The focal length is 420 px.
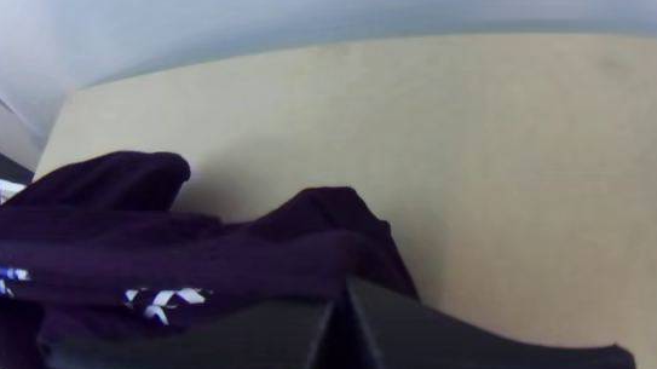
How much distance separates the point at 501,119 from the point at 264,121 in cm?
24.5

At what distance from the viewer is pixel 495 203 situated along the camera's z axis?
32.3 cm

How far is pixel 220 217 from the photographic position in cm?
41.3

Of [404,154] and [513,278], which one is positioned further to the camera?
[404,154]

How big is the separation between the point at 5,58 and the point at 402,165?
717mm

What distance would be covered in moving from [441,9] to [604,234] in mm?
298

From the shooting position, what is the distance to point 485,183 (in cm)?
33.4

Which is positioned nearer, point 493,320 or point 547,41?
point 493,320

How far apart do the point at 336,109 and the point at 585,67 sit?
0.258 meters

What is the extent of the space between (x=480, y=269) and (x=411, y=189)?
0.302ft

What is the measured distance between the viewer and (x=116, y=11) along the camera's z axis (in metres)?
0.472

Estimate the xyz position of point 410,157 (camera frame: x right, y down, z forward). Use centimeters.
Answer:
(7.3, -2.4, 36.7)

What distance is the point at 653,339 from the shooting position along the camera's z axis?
0.230 m

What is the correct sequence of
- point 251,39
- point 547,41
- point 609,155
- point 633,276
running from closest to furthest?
point 633,276 → point 609,155 → point 547,41 → point 251,39

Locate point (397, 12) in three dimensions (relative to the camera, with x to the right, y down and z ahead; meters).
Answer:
(0.078, -0.197, 0.444)

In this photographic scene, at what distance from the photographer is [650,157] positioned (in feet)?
0.935

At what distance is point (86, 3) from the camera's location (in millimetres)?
454

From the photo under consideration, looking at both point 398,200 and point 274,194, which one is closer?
point 398,200

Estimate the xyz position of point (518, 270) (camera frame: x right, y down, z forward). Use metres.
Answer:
(0.147, 0.068, 0.295)

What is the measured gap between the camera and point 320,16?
0.465 meters

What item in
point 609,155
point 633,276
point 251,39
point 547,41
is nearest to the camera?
point 633,276

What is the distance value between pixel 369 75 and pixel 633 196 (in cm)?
28.4

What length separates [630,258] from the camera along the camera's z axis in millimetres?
263
